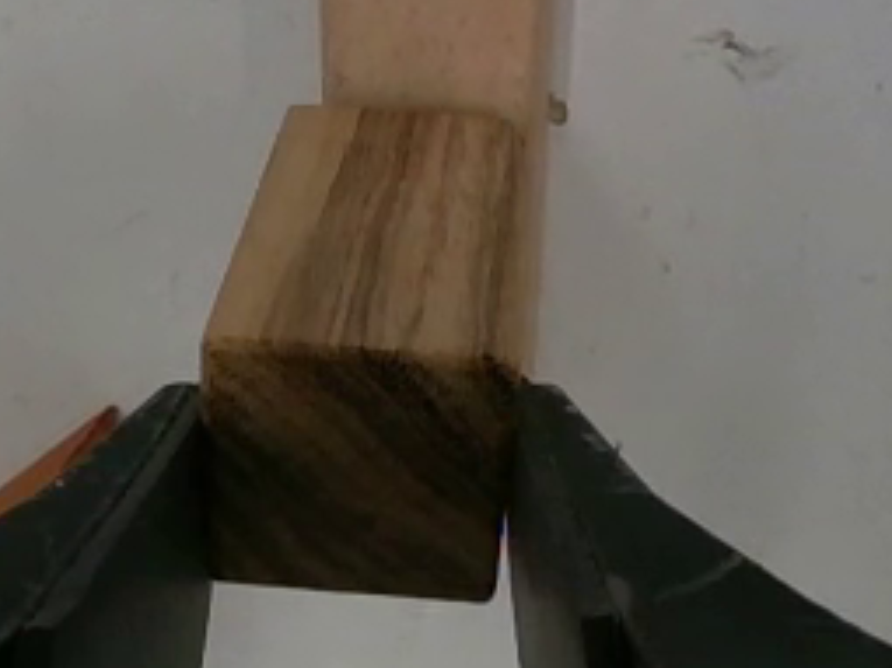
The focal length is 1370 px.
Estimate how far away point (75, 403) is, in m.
0.240
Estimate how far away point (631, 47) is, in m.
0.188
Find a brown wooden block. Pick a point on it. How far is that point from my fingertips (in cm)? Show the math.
Where the fingertips would meet: at (354, 413), depth ≈ 14.9 cm
Brown wooden block: at (365, 340), depth ≈ 13.1 cm
Ahead = object depth - fingertip depth = 13.1 - 14.9 = -1.8 cm
Right of the fingertips ≈ 0.2 cm
Down from the fingertips ≈ -0.9 cm
Total distance = √(ahead² + right² + down²) = √((-1.8)² + 0.2² + (-0.9)²) = 2.0 cm
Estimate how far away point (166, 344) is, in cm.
22.9
